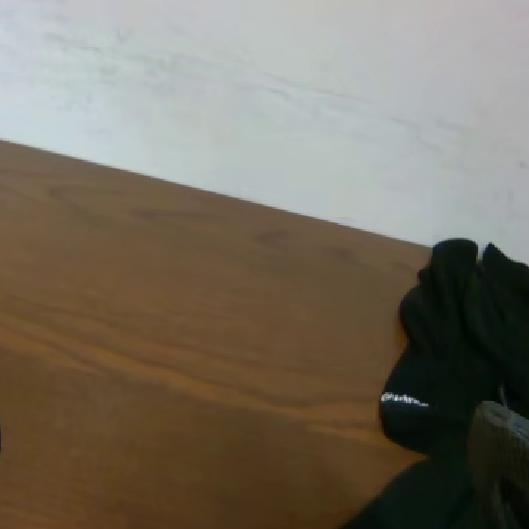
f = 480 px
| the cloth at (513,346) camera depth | 17.0 in. |
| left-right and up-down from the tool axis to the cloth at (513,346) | 10.0 in right; 7.0 in down. |
